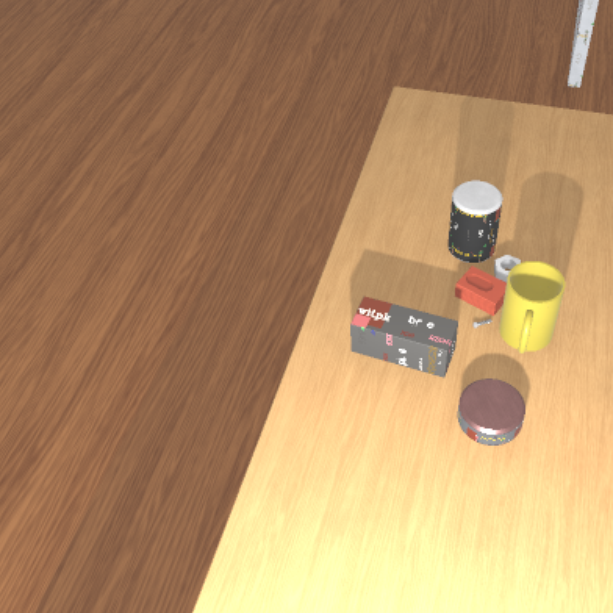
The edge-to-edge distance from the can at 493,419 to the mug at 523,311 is 5 centimeters.
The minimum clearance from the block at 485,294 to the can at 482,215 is 3 centimeters.
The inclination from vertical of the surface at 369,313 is 90°.
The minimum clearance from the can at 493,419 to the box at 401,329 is 4 centimeters.
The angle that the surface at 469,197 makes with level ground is 0°.
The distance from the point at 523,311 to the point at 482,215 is 17 centimeters.
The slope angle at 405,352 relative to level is 90°.
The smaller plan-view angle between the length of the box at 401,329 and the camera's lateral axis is 23°.
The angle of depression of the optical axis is 49°.
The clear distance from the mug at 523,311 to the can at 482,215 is 10 centimeters.
